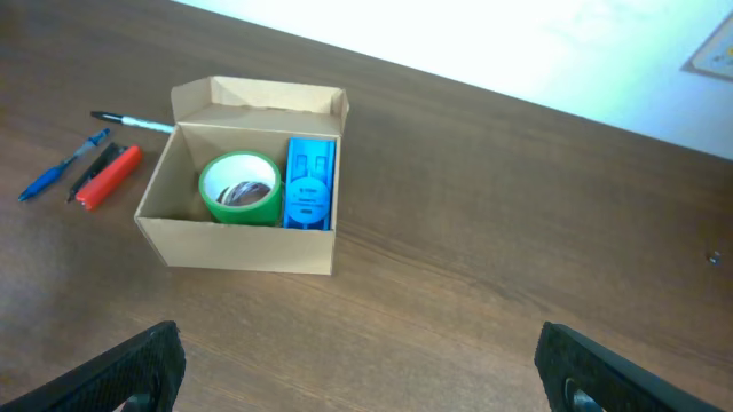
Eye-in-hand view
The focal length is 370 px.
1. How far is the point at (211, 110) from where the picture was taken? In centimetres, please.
approximately 48.9 centimetres
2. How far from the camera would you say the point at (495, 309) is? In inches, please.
approximately 17.5 inches
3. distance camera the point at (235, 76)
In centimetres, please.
approximately 64.9 centimetres
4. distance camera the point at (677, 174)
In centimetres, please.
approximately 62.8 centimetres
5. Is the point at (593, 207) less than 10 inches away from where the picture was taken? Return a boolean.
false
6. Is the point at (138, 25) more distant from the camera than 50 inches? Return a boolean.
false
